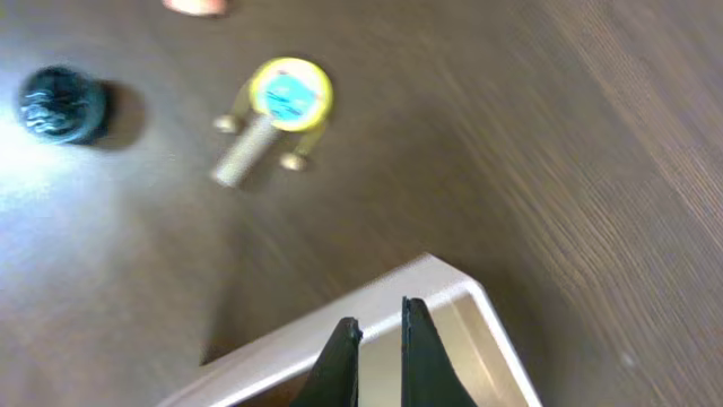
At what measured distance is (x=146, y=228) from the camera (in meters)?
0.261

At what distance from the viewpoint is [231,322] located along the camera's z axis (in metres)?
0.257

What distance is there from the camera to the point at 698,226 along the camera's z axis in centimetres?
25.6

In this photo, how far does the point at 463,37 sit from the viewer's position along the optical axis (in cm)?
26.4

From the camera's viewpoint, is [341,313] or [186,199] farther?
[186,199]

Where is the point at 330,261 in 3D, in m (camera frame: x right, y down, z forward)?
(-0.020, 0.042, 0.259)

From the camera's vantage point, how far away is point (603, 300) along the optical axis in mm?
255

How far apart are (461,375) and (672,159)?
0.703 ft

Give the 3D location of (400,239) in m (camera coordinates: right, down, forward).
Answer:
(0.030, 0.026, 0.259)

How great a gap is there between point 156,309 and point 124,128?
13.2cm

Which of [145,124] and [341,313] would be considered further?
[145,124]

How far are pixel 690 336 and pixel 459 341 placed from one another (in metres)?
0.162

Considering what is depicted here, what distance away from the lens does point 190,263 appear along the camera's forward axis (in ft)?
0.851

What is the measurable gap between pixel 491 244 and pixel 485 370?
87mm

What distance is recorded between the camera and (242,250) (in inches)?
10.22

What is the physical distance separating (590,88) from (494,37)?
0.256 ft

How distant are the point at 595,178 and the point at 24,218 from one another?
1.349 ft

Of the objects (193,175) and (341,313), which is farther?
(193,175)

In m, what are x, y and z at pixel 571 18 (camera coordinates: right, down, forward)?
(0.155, -0.133, 0.264)

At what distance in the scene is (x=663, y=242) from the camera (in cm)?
25.6

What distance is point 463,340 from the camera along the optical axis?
254mm
